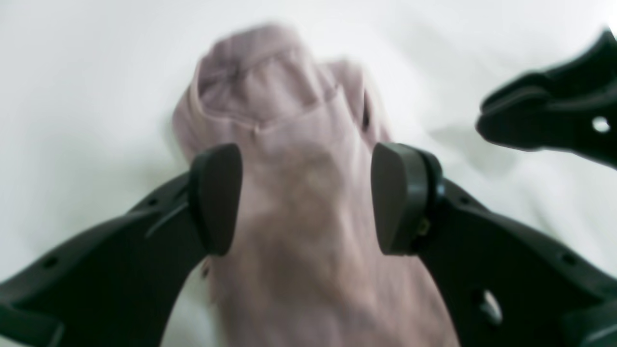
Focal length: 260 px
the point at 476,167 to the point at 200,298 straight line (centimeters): 25.1
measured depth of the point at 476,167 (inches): 9.1
